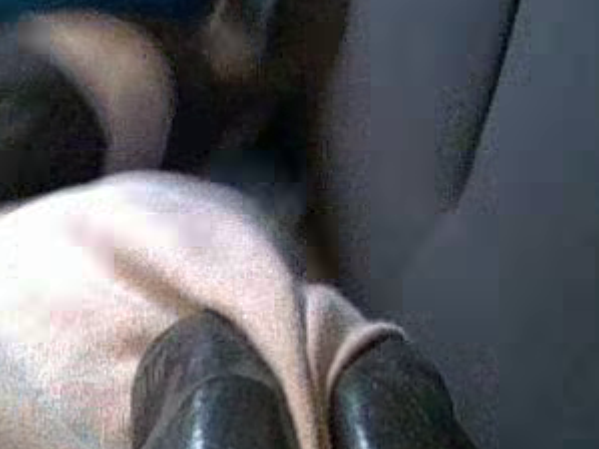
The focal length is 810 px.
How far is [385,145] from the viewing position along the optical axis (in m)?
0.47

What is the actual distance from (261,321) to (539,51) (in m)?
0.27

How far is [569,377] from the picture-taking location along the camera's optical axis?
288 mm

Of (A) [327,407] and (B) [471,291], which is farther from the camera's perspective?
(B) [471,291]

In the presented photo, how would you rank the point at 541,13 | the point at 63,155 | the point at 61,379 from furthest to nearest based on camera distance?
the point at 63,155
the point at 541,13
the point at 61,379

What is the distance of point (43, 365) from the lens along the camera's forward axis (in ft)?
0.34

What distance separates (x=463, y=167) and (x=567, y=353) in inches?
4.67

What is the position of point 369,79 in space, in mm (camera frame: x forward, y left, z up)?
(498, -41, 86)

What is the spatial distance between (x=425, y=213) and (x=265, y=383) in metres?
0.35

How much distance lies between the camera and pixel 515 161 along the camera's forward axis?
0.34 metres

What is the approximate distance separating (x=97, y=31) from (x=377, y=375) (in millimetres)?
503

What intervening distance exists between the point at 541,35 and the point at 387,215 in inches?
6.17

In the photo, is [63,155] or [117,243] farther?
[63,155]

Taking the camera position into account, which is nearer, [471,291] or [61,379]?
[61,379]

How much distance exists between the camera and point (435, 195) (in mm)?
408

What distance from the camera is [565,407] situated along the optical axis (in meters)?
0.29

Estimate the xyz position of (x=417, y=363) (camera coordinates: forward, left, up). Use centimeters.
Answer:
(8.1, -1.2, -1.4)

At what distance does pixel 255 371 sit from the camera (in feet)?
0.25

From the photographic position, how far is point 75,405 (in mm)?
98

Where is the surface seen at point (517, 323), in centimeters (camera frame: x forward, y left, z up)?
(32.4, -8.6, -4.0)

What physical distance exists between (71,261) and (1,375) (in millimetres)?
23

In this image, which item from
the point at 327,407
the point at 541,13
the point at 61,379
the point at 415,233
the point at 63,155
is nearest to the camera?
the point at 327,407

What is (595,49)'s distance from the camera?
292 millimetres
